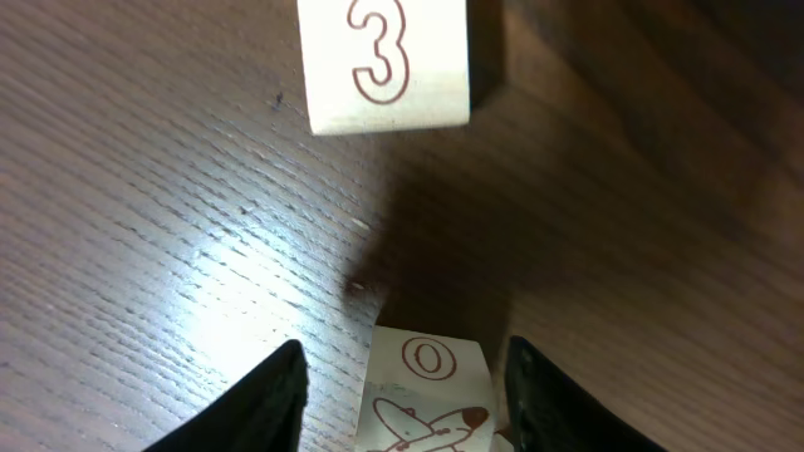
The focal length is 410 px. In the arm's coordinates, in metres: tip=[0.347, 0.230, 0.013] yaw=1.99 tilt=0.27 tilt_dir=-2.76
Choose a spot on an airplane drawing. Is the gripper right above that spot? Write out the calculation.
Airplane drawing: pixel (420, 432)
Spot straight below the gripper: (397, 368)
Error right in the image ~ 0.005 m
Error up in the image ~ -0.011 m
Image right, in the arm's axes = (cos(yaw), sin(yaw)) = (cos(1.99), sin(1.99)) = (-0.407, 0.913)
Image up, in the arm's axes = (-sin(yaw), cos(yaw)) = (-0.913, -0.407)
Move = error right * image right + error up * image up = 0.005 * (-0.407, 0.913) + (-0.011) * (-0.913, -0.407) = (0.008, 0.009) m
Goal = tip + move = (0.347, 0.230) + (0.008, 0.009) = (0.355, 0.239) m
Distance to move = sqrt(0.008**2 + 0.009**2) = 0.012 m
Lined up (within 0.02 m)? 0.012 < 0.02, so yes
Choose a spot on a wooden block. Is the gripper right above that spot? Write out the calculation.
Wooden block: pixel (383, 45)
Spot straight below the gripper: (397, 368)
Error right in the image ~ -0.003 m
Error up in the image ~ 0.069 m
Image right, in the arm's axes = (cos(yaw), sin(yaw)) = (cos(1.99), sin(1.99)) = (-0.407, 0.913)
Image up, in the arm's axes = (-sin(yaw), cos(yaw)) = (-0.913, -0.407)
Move = error right * image right + error up * image up = -0.003 * (-0.407, 0.913) + 0.069 * (-0.913, -0.407) = (-0.062, -0.031) m
Goal = tip + move = (0.347, 0.230) + (-0.062, -0.031) = (0.285, 0.199) m
Distance to move = sqrt((-0.062)**2 + (-0.031)**2) = 0.069 m
Lined up (within 0.02 m)? 0.069 >= 0.02, so no
